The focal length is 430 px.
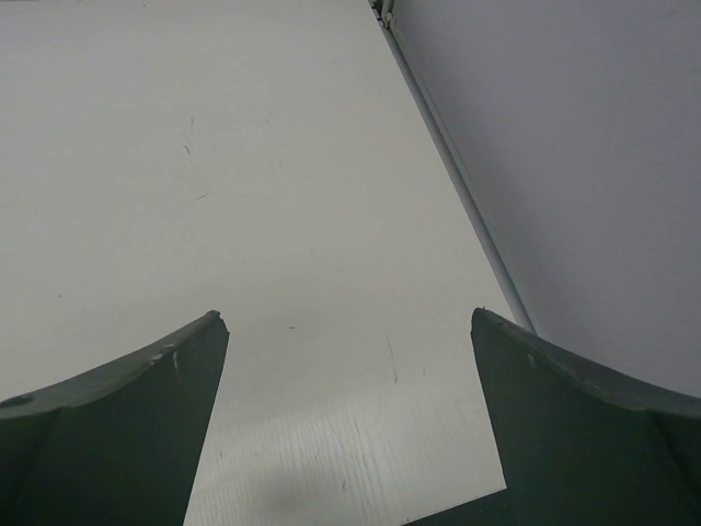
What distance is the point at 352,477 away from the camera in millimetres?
347

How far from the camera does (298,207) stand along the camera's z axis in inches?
18.03

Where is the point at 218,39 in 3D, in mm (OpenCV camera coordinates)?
(-177, -304, 563)

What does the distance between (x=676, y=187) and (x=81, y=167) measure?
544 millimetres

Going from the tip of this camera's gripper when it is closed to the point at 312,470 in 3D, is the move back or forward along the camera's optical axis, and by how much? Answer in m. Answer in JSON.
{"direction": "forward", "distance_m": 0.197}

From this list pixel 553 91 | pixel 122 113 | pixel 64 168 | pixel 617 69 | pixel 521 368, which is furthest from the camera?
pixel 122 113

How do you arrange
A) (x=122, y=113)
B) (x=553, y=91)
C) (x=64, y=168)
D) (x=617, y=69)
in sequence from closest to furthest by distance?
(x=617, y=69), (x=553, y=91), (x=64, y=168), (x=122, y=113)

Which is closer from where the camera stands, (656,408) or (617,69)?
(656,408)

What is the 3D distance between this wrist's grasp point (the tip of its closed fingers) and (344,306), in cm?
26.5

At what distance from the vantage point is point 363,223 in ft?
1.508

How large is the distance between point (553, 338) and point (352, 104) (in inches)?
14.40

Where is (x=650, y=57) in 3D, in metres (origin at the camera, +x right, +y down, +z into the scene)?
(0.221, -0.157, 0.314)

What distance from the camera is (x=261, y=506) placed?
33.0 centimetres

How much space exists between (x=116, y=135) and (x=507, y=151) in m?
0.440

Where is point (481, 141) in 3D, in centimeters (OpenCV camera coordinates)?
(16.0, -15.7, 52.7)

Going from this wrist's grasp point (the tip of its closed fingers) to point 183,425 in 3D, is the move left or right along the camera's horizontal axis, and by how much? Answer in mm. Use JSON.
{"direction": "left", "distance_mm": 43}

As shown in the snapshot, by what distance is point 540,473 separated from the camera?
96 millimetres

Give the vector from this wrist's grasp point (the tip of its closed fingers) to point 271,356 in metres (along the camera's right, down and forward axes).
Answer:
(-0.071, 0.061, 0.233)

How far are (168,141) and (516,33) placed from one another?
39.1 centimetres

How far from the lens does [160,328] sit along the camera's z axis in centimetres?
38.2

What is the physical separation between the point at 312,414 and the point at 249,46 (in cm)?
47.7

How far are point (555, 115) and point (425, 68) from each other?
269 millimetres

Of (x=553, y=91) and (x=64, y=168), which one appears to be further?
(x=64, y=168)

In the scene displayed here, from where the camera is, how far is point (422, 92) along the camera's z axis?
606 millimetres

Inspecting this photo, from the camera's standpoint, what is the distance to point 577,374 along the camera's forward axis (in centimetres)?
8.9

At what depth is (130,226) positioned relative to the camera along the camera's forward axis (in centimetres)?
42.2
